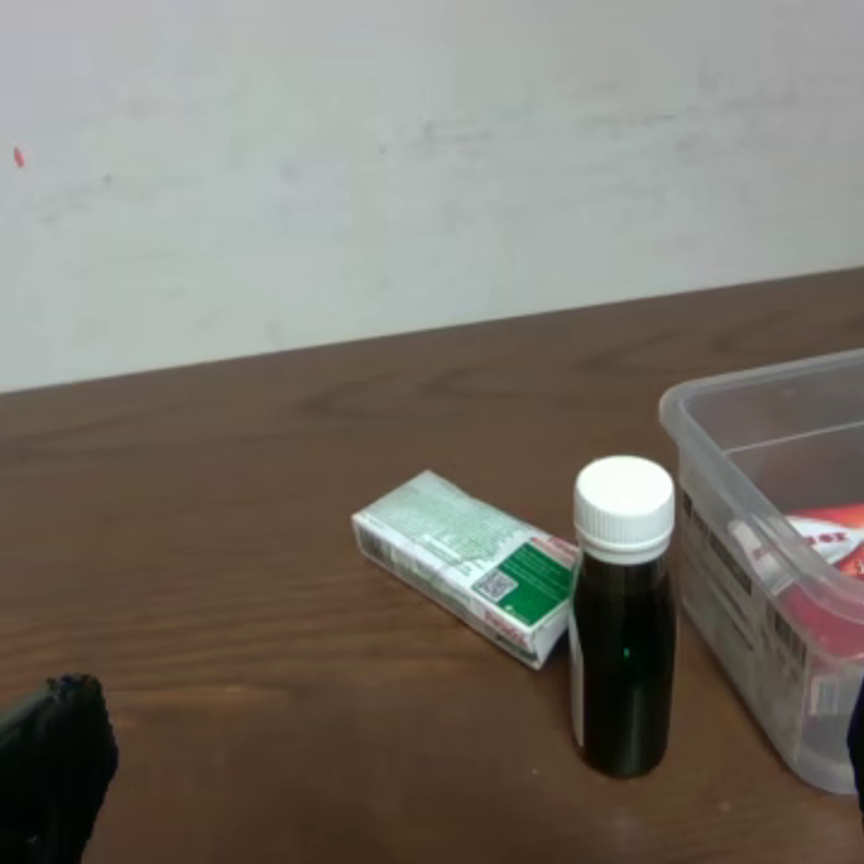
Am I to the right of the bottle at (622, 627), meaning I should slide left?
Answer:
no
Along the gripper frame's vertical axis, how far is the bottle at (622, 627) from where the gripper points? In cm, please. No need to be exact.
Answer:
down by 9 centimeters
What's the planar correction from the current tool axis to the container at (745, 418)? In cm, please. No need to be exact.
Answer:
right by 12 centimeters, then down by 6 centimeters
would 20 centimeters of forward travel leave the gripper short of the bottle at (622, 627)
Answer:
no
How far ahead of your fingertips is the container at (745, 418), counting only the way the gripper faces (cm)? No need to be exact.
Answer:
22 centimeters
